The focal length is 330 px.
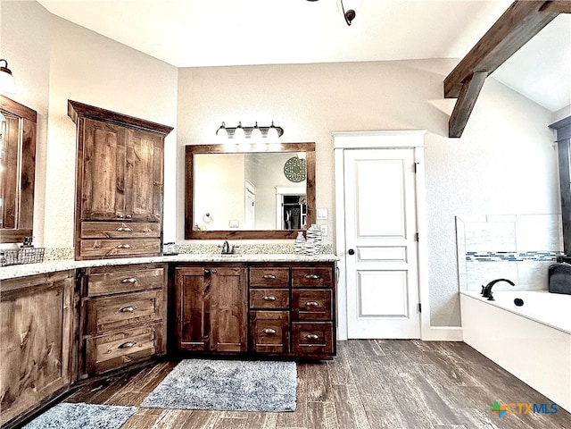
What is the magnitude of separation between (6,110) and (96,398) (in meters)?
2.12

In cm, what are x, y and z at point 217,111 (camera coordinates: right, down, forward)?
(-75, -113, 362)

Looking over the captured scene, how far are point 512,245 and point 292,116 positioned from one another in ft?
8.66

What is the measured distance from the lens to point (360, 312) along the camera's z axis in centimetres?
343

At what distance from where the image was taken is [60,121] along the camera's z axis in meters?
2.82

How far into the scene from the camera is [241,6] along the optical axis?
269 cm

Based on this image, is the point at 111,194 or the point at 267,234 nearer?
the point at 111,194

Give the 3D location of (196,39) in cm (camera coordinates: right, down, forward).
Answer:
(-85, -166, 316)

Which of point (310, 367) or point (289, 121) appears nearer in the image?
point (310, 367)

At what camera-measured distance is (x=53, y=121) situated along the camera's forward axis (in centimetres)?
279

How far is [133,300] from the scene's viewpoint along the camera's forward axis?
267 centimetres

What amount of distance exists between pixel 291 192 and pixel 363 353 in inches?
67.3

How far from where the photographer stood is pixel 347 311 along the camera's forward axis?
135 inches

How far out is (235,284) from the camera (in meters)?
2.88

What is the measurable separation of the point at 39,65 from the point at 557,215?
4.99 metres

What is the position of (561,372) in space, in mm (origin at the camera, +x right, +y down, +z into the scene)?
(1731, 987, 2076)

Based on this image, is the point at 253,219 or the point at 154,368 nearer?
the point at 154,368

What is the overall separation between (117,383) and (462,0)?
13.0 feet

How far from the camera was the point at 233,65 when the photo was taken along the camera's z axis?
3.64 metres

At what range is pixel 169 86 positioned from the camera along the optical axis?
3.59 metres

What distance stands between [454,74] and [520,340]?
245cm
